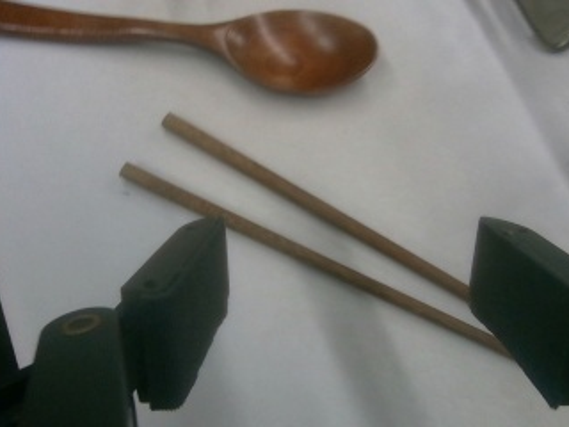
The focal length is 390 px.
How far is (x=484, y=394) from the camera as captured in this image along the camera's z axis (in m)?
0.149

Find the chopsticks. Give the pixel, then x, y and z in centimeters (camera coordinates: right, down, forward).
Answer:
[294,248], at (0.4, 1.4, 16.0)

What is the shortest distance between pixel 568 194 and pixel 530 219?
0.023 m

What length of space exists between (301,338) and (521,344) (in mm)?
91

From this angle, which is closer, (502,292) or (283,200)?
(502,292)

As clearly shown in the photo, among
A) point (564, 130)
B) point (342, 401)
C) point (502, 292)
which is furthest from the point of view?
point (564, 130)

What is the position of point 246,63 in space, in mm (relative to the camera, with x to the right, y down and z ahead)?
(-16, -64, 167)

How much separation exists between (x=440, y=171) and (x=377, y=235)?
43 mm

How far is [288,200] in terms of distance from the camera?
167mm

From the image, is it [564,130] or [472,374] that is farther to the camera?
[564,130]

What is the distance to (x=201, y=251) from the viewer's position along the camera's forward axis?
0.266 ft

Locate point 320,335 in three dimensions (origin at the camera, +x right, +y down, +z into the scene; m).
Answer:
(0.015, 0.049, 0.154)

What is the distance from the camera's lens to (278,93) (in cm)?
17.8

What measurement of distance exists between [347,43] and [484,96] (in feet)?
0.241

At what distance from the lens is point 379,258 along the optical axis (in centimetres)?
16.1

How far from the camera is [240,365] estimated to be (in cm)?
15.2

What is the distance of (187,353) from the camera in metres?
0.074

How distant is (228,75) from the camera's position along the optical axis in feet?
0.588
